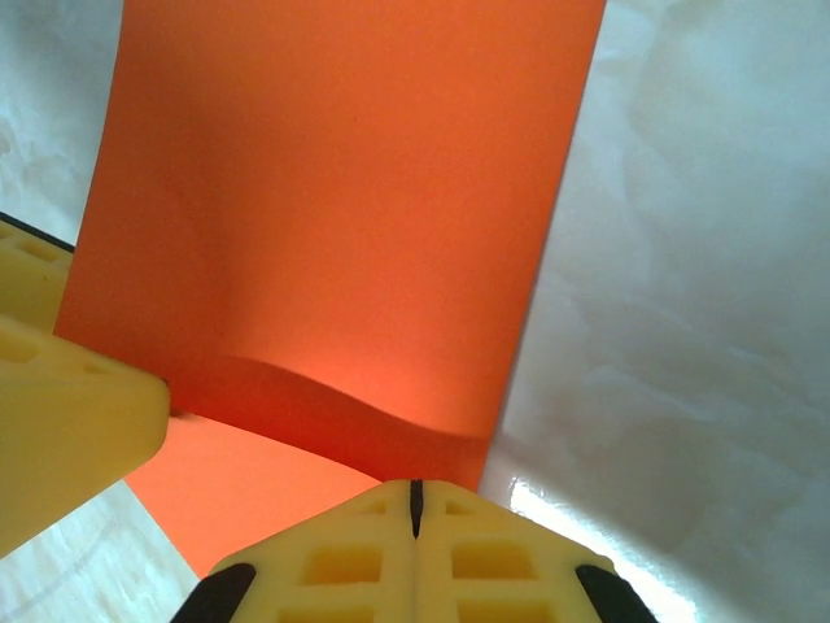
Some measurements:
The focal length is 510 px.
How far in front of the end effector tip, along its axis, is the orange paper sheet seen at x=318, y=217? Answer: Approximately 5.1 centimeters
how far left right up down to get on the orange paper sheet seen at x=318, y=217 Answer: 2.3 centimeters to the left, then 4.1 centimeters up
